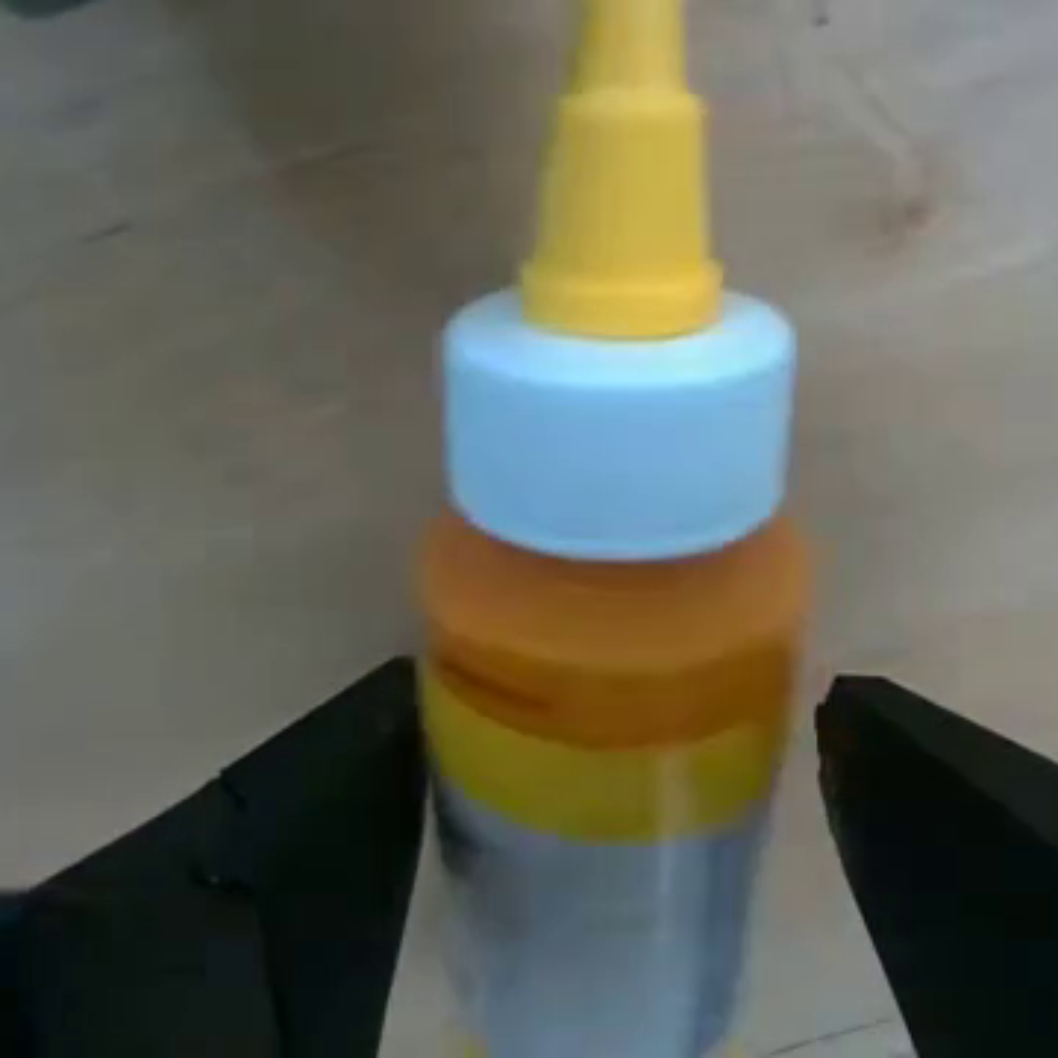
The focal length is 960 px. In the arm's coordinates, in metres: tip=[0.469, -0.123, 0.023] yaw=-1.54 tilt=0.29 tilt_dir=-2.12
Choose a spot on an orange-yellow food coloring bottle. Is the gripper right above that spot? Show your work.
Orange-yellow food coloring bottle: pixel (606, 615)
Spot straight below the gripper: (630, 703)
Error right in the picture ≈ -0.010 m
Error up in the picture ≈ 0.026 m
Picture right, in the arm's axes = (cos(yaw), sin(yaw)) = (cos(-1.54), sin(-1.54)) = (0.031, -1.000)
Picture up, in the arm's axes = (-sin(yaw), cos(yaw)) = (1.000, 0.031)
Move = error right × picture right + error up × picture up = -0.010 × (0.031, -1.000) + 0.026 × (1.000, 0.031) = (0.026, 0.011) m
Target = tip + move = (0.469, -0.123) + (0.026, 0.011) = (0.495, -0.112) m
Distance to move = √(0.026² + 0.011²) = 0.028 m
Lined up (within 0.02 m)? 0.028 ≥ 0.02, so no
